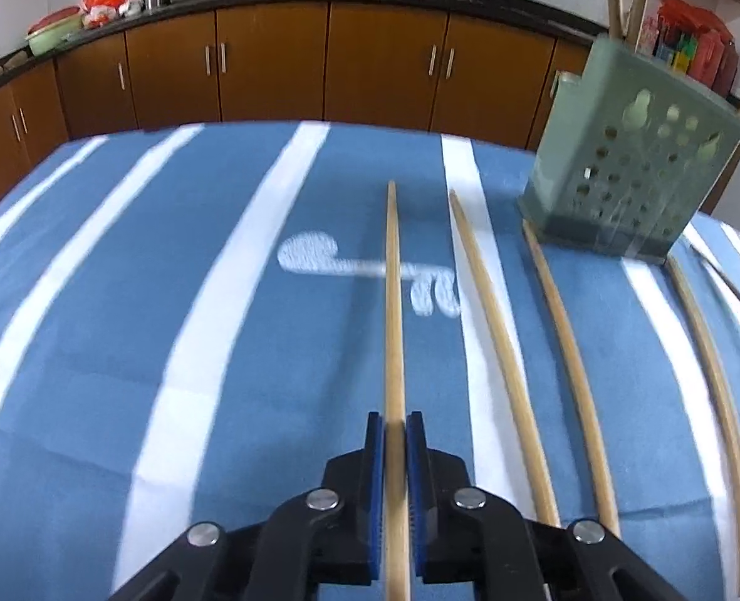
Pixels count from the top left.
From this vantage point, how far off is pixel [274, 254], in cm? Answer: 21.1 centimeters
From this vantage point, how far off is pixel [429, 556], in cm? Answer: 6.2 centimeters
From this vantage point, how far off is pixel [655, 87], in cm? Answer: 14.5 centimeters
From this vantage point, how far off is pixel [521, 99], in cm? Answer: 118.0 centimeters
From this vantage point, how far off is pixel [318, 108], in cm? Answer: 124.4 centimeters
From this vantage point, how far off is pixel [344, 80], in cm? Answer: 116.7 centimeters
